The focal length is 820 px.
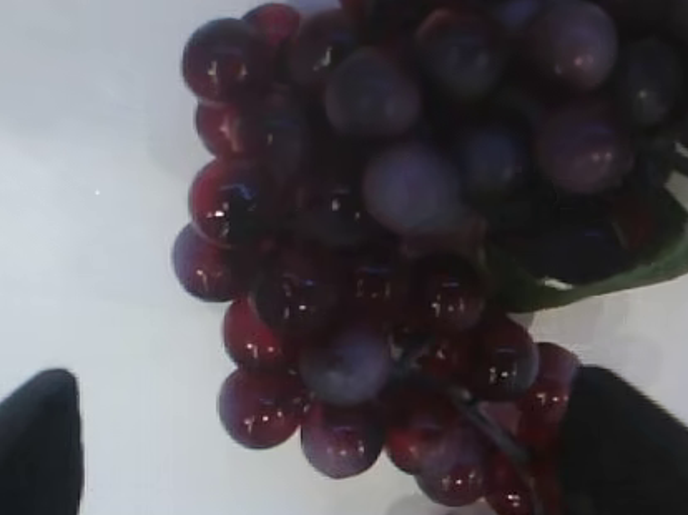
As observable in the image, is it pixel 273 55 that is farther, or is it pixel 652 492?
pixel 273 55

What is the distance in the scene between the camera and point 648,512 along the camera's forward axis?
9.6 centimetres

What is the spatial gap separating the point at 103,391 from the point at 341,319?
0.10 m

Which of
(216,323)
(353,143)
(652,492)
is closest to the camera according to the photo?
(652,492)

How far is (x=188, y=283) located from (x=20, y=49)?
8.2cm

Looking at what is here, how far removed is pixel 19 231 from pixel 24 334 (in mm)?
30

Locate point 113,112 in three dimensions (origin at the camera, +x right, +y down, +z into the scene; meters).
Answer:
(-0.058, -0.037, 0.203)

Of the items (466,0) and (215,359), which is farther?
(215,359)

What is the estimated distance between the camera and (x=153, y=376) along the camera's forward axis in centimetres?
22.7

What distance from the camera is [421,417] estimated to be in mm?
181

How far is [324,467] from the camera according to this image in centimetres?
17.8

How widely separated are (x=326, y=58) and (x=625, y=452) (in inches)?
3.64

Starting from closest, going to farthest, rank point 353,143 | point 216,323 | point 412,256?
point 353,143 < point 412,256 < point 216,323

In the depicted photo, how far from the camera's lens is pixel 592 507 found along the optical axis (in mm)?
111

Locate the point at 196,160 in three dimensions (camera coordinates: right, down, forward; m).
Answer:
(-0.038, -0.025, 0.207)

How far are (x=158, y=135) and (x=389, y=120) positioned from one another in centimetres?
7.9

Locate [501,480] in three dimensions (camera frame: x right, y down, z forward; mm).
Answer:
(38, 54, 206)

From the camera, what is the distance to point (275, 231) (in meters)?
0.16

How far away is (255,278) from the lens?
6.26 inches

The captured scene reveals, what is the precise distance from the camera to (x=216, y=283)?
6.44 inches

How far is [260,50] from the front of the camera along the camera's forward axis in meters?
0.16

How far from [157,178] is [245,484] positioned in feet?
0.30

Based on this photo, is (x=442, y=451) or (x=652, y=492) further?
(x=442, y=451)
